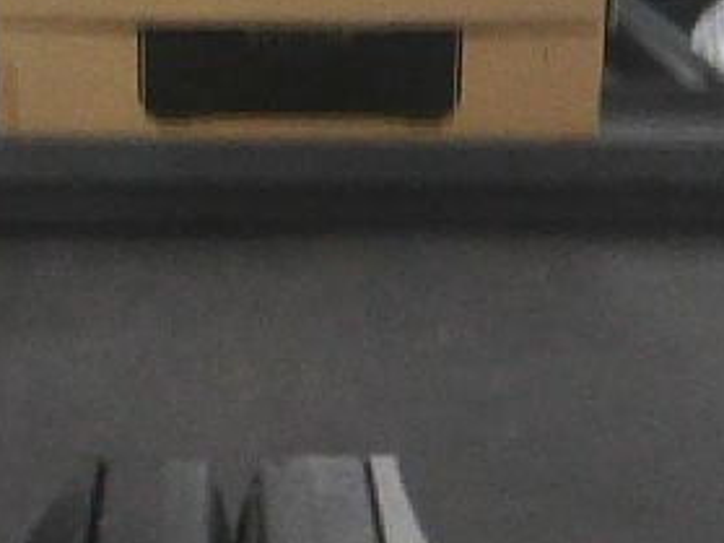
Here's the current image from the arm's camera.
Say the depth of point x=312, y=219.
The camera is 38.1 in from point x=312, y=219.
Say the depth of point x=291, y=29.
The camera is 36.6 in from point x=291, y=29.
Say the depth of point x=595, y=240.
The camera is 38.8 in from point x=595, y=240.
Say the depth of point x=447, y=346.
The camera is 32.4 in from point x=447, y=346.
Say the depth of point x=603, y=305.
The camera is 35.1 in from point x=603, y=305.
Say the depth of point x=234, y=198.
The camera is 37.5 in from point x=234, y=198.
